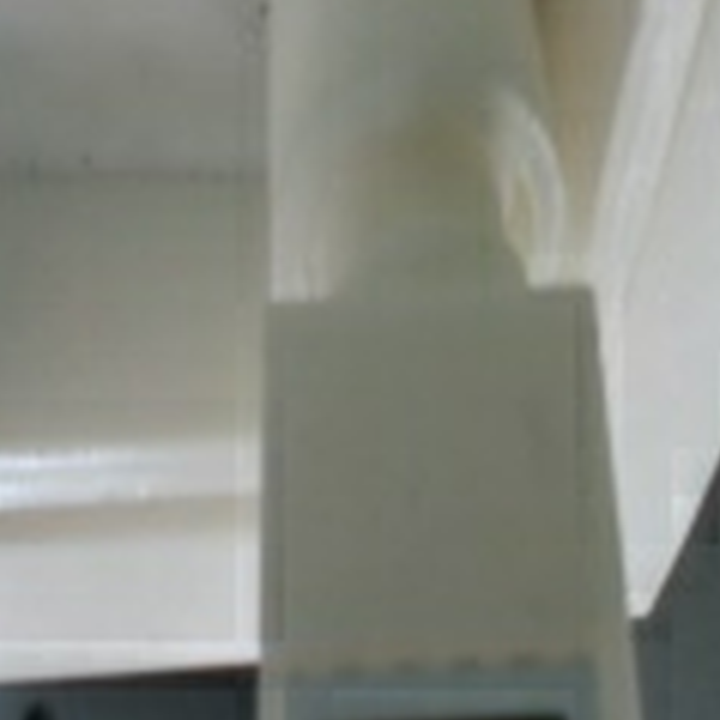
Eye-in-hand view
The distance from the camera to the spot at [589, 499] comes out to 8.1 centimetres.
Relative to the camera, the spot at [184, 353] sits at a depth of 12.1 centimetres.
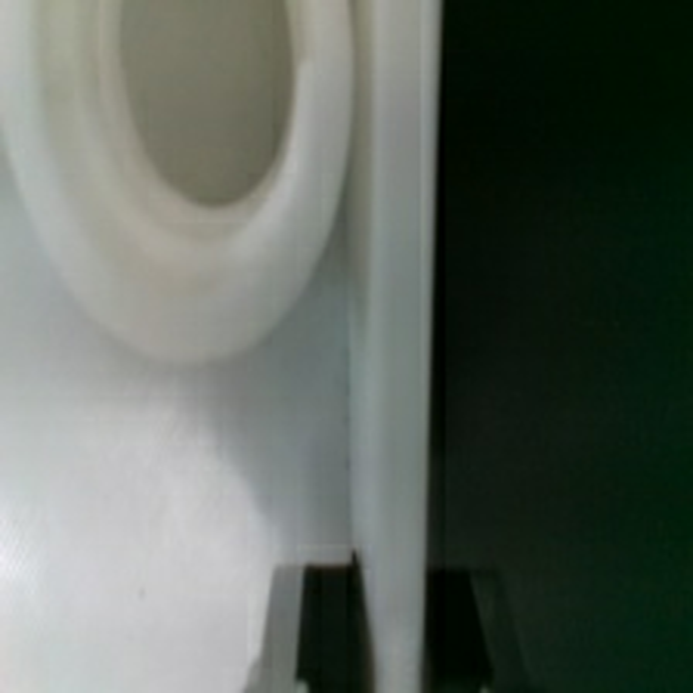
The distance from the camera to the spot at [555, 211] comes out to 11.6 centimetres.
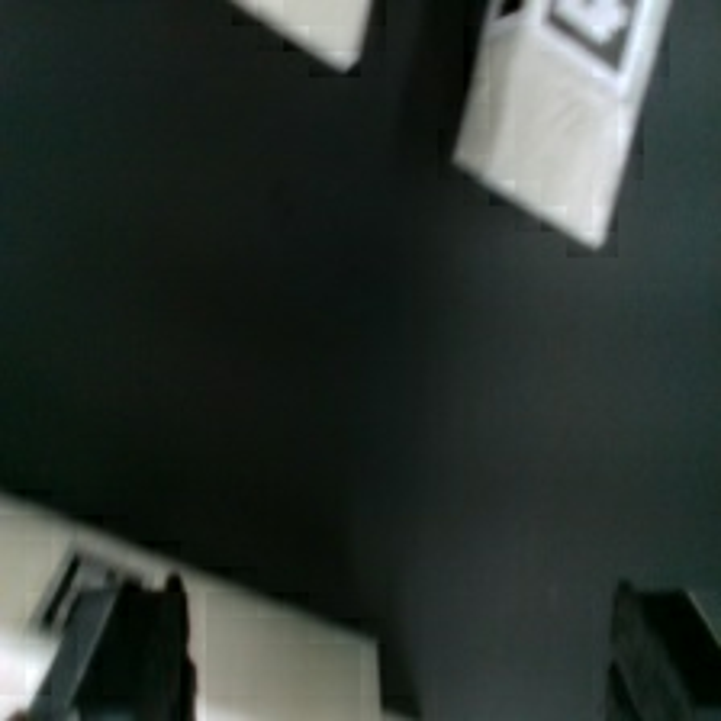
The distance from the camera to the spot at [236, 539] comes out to 15.8 centimetres.
